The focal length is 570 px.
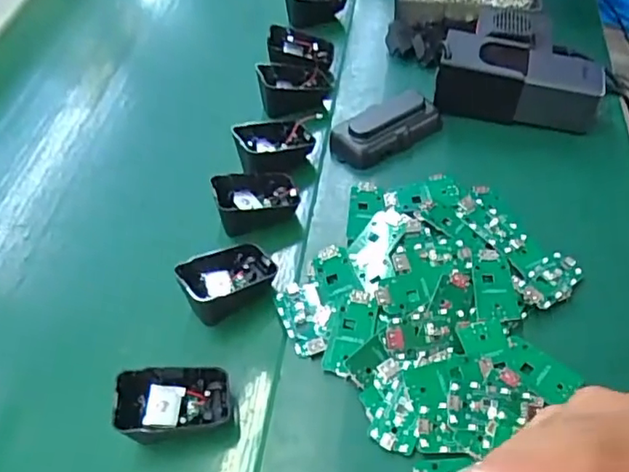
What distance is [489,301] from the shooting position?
41.2cm

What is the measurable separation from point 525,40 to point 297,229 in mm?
298

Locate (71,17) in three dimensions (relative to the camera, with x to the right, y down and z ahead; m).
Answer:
(-0.343, -0.312, 0.939)

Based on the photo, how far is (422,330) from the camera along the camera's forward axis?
397mm

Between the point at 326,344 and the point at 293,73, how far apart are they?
12.36 inches

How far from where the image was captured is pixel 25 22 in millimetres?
901

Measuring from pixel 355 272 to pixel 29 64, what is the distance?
27.63 inches

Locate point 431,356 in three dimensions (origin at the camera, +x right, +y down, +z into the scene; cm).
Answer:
(8.4, 8.5, 38.8)

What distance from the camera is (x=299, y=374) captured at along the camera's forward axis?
40.2 cm

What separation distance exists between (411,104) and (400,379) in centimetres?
27.6

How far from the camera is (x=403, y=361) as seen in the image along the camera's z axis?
38.6 centimetres

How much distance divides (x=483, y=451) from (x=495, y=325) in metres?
0.096

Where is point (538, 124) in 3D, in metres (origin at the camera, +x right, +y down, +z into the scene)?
(0.225, -0.110, 0.553)

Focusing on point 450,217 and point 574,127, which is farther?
point 574,127

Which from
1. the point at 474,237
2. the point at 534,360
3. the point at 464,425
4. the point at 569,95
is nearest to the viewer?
the point at 464,425

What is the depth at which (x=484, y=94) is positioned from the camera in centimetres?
54.7

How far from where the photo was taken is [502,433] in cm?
34.2

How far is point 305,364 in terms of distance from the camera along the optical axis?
406 millimetres

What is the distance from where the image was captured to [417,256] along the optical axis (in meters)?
0.436

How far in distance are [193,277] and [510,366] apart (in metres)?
0.240

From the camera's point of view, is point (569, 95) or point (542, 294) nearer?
point (542, 294)

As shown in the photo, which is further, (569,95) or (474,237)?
(569,95)

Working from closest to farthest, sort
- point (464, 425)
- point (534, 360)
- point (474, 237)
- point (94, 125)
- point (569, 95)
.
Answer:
1. point (464, 425)
2. point (534, 360)
3. point (474, 237)
4. point (569, 95)
5. point (94, 125)
